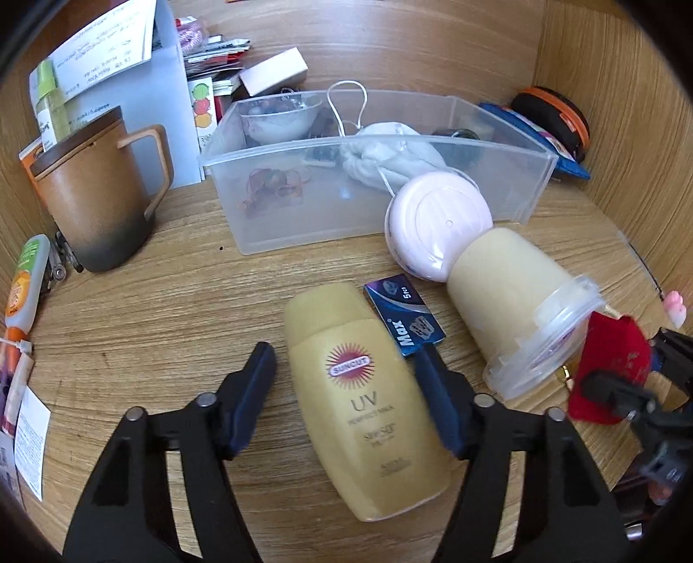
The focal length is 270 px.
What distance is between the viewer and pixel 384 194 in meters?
0.158

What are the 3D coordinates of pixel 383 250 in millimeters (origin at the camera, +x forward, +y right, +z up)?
(177, 25, 20)

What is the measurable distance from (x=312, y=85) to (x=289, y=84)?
0.203 ft

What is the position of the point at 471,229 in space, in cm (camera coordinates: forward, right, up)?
(12.9, 6.6, 2.7)

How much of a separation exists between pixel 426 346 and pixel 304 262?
9.5 centimetres

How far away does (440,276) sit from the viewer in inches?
5.19

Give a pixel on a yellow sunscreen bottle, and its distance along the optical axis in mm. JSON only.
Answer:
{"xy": [364, 390], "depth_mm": 85}

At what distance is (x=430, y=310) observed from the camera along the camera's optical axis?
147 mm

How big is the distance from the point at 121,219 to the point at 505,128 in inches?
13.39

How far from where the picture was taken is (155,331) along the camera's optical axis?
12.8 cm

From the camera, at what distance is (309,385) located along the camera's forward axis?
9.2cm

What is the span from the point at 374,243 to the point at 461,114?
0.217m

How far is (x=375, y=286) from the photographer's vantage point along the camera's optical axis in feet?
0.487

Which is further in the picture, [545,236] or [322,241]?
[545,236]

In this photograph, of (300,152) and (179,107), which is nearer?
(300,152)

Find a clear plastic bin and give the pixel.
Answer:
(373,173)

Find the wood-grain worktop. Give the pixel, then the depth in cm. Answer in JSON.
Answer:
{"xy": [173, 312], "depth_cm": 13.7}

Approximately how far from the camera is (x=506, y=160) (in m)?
0.150

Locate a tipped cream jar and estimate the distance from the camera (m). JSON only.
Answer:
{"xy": [511, 303], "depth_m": 0.085}

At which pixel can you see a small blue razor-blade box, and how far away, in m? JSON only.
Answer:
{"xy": [405, 318], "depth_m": 0.135}

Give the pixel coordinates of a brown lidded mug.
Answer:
[98,195]

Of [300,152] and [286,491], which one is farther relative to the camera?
[300,152]

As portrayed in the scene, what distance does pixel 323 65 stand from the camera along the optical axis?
276mm
